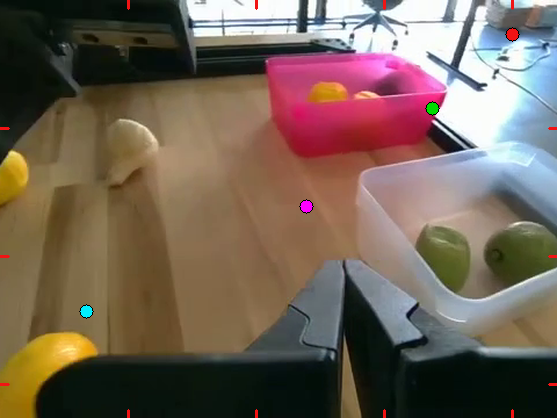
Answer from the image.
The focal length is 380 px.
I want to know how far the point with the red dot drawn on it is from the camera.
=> Close to 381 centimetres.
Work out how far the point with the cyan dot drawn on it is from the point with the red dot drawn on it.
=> They're about 483 centimetres apart.
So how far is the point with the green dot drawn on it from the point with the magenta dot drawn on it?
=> Roughly 19 centimetres.
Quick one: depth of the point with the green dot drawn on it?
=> The depth is 41 centimetres.
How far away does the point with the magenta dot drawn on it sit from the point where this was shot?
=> 35 centimetres or so.
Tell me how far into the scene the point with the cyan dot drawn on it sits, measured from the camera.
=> It's 26 centimetres away.
